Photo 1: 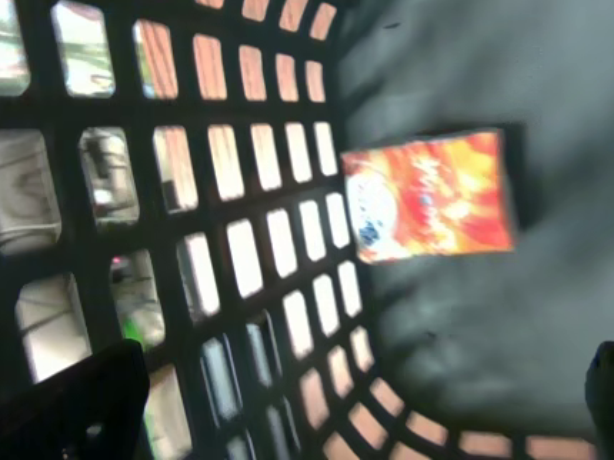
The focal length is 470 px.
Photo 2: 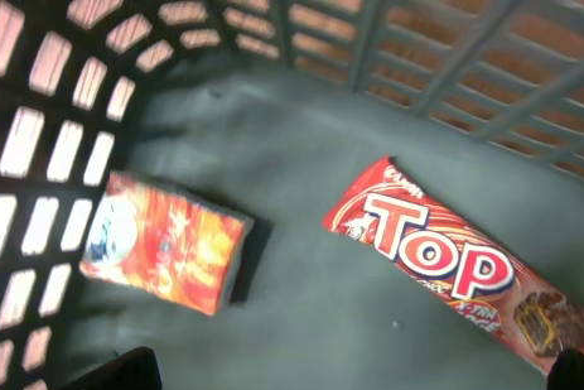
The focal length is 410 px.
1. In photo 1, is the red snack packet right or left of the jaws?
right
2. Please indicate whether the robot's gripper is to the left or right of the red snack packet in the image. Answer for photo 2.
left
